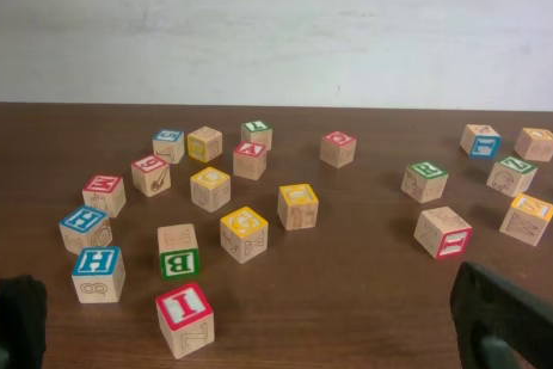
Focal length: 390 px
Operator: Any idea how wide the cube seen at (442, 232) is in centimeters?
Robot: around 4.9 centimeters
